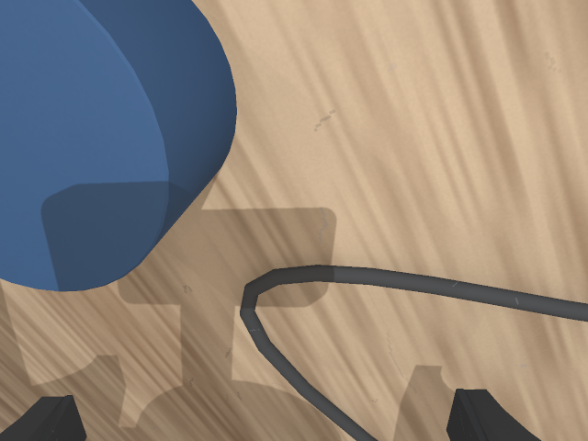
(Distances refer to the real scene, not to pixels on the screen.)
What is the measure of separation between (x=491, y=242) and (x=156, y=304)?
105 millimetres

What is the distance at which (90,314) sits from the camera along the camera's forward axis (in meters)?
0.14

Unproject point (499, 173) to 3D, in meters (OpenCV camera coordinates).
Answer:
(0.049, -0.011, 0.096)

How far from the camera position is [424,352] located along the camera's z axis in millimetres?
127

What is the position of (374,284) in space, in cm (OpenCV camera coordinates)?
(2.2, 1.8, 11.2)

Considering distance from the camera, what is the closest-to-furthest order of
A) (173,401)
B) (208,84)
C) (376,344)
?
(208,84)
(376,344)
(173,401)

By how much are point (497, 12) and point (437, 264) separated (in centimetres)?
6.1

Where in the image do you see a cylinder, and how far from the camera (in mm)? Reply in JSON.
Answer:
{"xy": [104, 133], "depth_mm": 63}

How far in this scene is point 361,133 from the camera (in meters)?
0.10

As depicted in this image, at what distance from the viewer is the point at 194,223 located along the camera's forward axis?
117mm

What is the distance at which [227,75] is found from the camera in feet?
0.30

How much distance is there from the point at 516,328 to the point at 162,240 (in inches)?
4.23

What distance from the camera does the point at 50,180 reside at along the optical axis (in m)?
0.07

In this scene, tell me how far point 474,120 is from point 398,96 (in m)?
0.02

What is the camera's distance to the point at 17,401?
0.18 m

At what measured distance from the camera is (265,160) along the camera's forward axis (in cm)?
10.4

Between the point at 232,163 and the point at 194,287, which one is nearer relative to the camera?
the point at 232,163

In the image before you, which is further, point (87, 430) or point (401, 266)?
point (87, 430)
